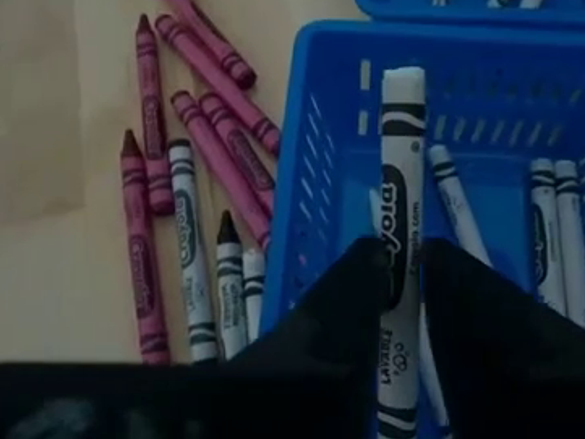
Suppose the picture is spun 180°: on which side of the magenta crayon located at <230, 60> does the white crayon located at <569, 201> land, right or left?
(A) right
(B) left
B
From the camera's view, does putting your hand on the right side of the white crayon located at <569, 201> and pushing move the white crayon located at <569, 201> toward the red crayon located at <260, 125>?
(A) yes
(B) no
A
